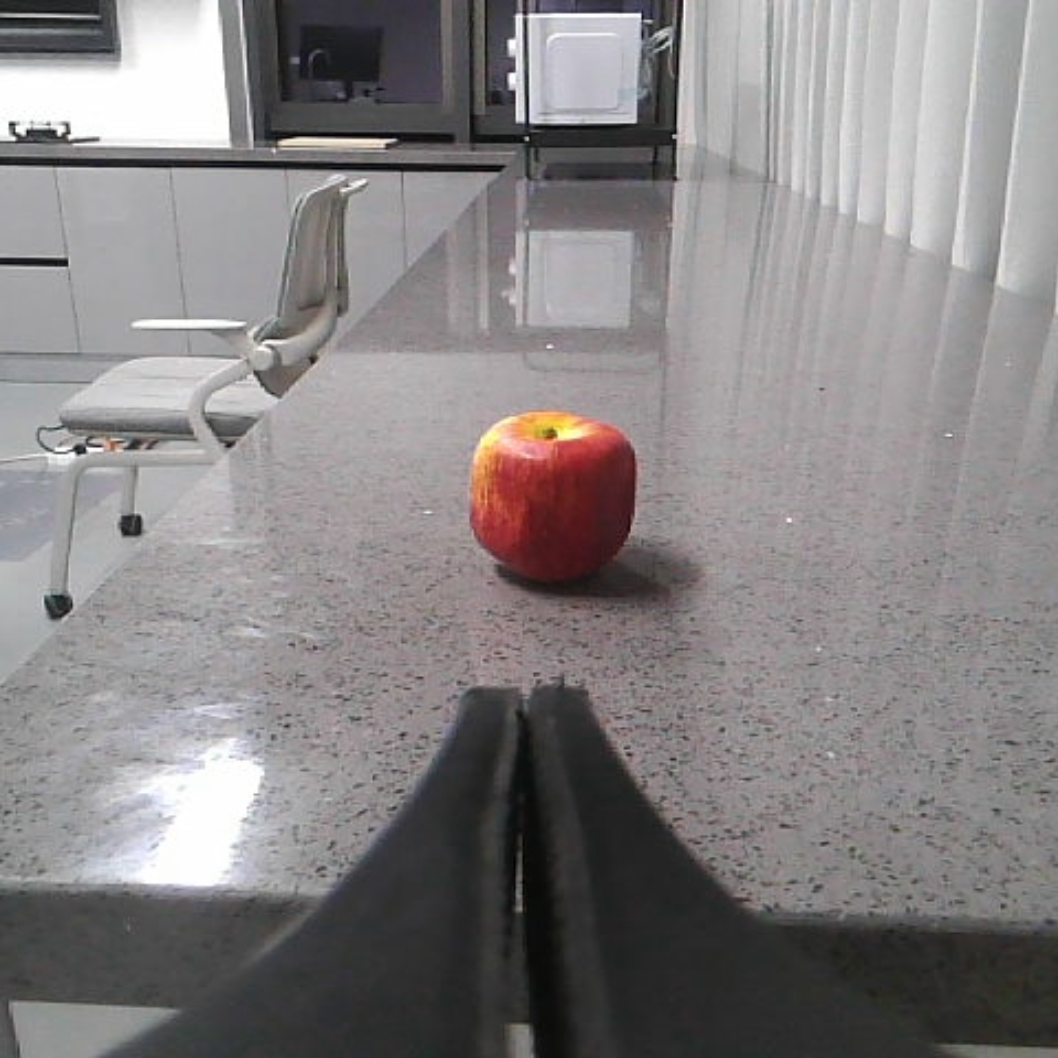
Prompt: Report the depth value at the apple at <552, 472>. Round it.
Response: 0.44 metres

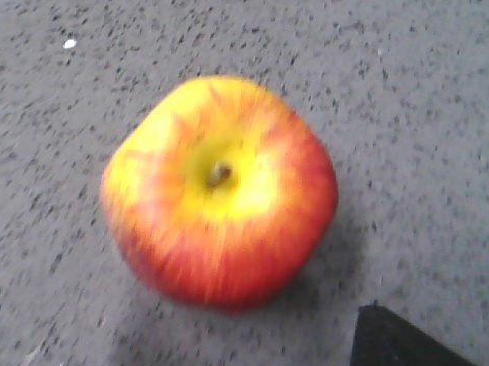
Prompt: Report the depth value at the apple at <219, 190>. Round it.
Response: 0.15 metres

